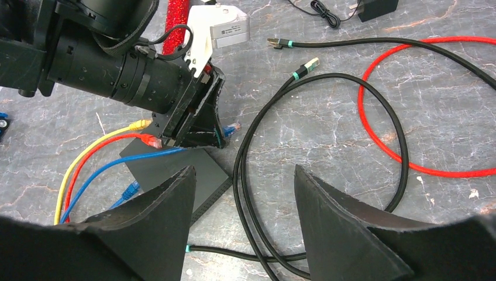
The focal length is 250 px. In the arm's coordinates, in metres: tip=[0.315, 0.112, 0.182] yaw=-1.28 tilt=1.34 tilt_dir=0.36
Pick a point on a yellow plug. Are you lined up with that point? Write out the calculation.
Yellow plug: pixel (138, 125)
Spot straight below the gripper: (287, 216)
Gap right in the image ≈ -0.229 m
Gap up in the image ≈ 0.152 m
Image right, in the arm's axes = (cos(yaw), sin(yaw)) = (cos(-1.28), sin(-1.28)) = (0.287, -0.958)
Image up, in the arm's axes = (-sin(yaw), cos(yaw)) = (0.958, 0.287)
Move = gap right × image right + gap up × image up = -0.229 × (0.287, -0.958) + 0.152 × (0.958, 0.287) = (0.080, 0.263) m
Target = tip + move = (0.315, 0.112) + (0.080, 0.263) = (0.395, 0.375) m
Length of the move = √(0.080² + 0.263²) = 0.275 m
Lined up (within 0.02 m)? 0.275 ≥ 0.02, so no
